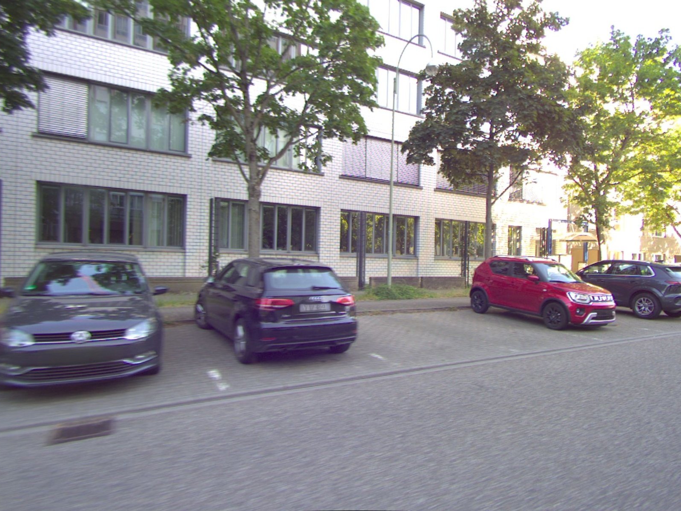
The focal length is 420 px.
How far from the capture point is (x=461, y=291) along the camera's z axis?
1558cm

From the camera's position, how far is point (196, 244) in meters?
16.4

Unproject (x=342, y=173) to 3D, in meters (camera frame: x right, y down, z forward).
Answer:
(0.10, -3.68, 19.72)

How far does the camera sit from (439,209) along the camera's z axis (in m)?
22.2

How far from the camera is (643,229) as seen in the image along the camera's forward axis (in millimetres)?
31952

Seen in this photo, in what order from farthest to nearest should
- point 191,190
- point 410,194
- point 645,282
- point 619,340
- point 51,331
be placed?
point 410,194
point 191,190
point 645,282
point 619,340
point 51,331

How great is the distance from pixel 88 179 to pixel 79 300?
38.6 ft

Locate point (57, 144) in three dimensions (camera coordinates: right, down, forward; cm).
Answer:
(-941, -356, 1440)

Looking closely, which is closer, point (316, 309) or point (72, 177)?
point (316, 309)

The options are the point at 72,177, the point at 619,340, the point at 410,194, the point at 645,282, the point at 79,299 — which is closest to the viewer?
the point at 79,299

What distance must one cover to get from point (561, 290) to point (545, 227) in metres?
16.7

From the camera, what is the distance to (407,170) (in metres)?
21.4

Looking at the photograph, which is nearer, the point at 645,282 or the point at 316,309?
the point at 316,309

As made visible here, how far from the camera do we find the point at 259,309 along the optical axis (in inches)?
220

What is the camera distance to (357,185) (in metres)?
19.8

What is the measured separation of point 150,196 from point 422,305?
11114 mm

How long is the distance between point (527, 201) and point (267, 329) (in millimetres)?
23994

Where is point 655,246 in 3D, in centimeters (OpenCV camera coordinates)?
(2532, -66, 3265)

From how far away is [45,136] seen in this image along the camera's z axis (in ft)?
46.7

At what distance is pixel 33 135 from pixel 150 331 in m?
12.6

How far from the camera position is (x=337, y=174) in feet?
63.4

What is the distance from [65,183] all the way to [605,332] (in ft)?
54.6

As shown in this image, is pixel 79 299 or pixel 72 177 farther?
pixel 72 177
